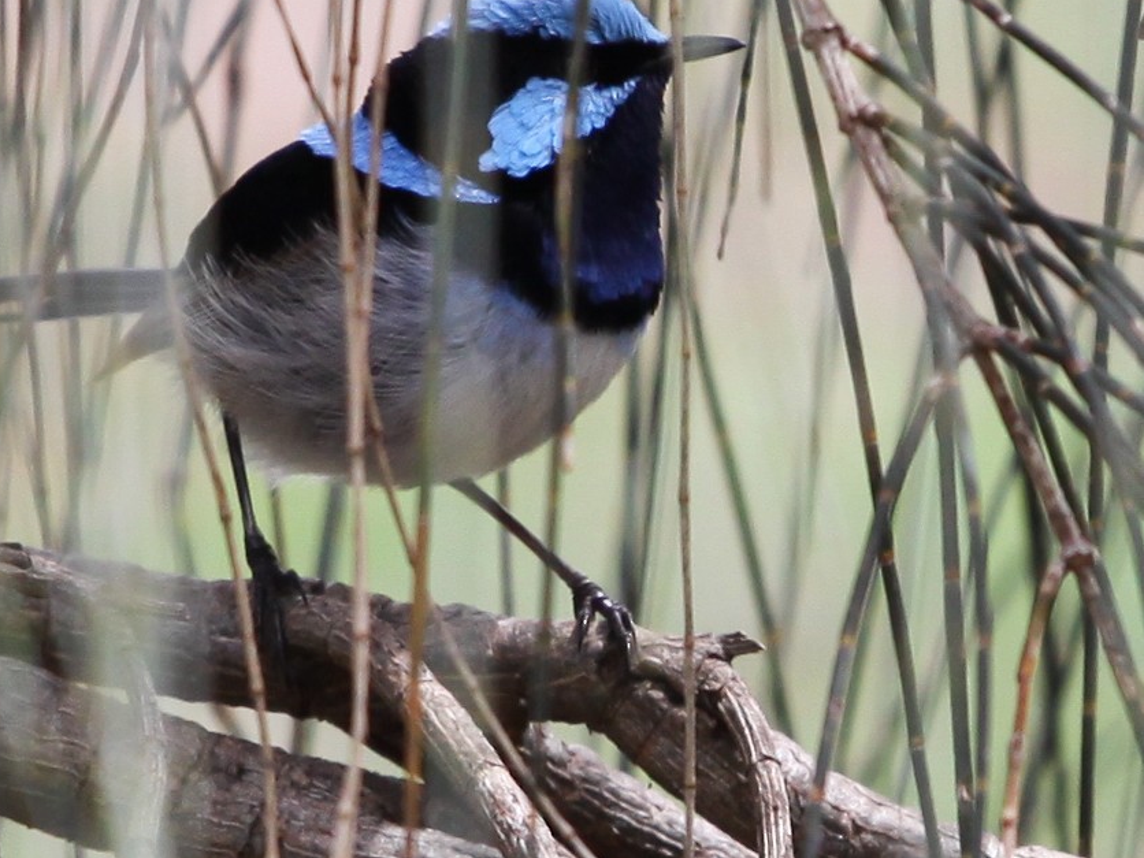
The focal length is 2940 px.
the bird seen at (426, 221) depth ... 318 mm.
